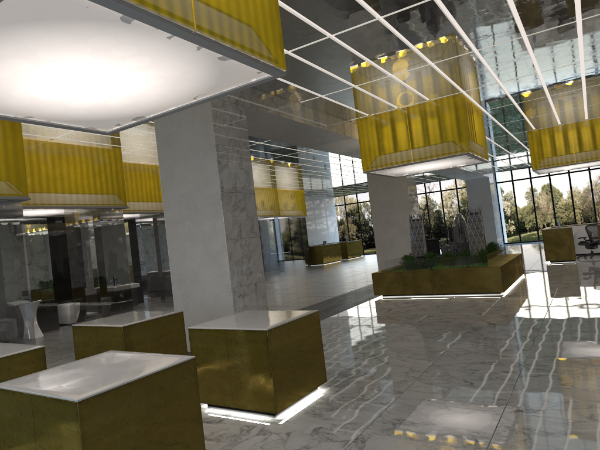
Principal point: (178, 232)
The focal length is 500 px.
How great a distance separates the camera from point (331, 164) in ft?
86.5

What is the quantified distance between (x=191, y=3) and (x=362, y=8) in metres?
5.07

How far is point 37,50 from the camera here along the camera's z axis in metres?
4.45

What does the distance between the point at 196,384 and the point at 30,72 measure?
3535 millimetres

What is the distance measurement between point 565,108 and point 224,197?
15.7m

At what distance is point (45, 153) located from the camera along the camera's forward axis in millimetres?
14584

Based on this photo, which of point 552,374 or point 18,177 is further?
point 18,177

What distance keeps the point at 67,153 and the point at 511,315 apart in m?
12.3

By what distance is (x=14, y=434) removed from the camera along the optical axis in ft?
14.9

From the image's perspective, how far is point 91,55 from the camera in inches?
185

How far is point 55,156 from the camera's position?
1486 cm

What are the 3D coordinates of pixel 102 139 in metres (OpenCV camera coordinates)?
(-2.31, -2.87, 15.37)

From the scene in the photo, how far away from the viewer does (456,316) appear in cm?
1193

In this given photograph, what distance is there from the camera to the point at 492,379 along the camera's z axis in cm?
696

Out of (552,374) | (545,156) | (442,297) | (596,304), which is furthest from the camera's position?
(545,156)

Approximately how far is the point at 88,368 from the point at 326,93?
10.5 m

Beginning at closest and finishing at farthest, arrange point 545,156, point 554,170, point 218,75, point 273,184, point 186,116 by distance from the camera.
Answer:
point 218,75 < point 186,116 < point 545,156 < point 554,170 < point 273,184

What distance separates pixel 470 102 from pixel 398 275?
578cm

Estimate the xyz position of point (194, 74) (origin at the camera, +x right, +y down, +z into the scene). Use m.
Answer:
(0.19, -1.74, 5.48)

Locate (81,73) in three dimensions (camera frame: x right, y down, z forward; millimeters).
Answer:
(-990, -1627, 5114)

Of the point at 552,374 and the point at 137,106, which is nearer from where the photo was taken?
the point at 137,106

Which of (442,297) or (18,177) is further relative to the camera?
(442,297)

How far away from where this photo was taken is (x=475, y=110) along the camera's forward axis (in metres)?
15.9
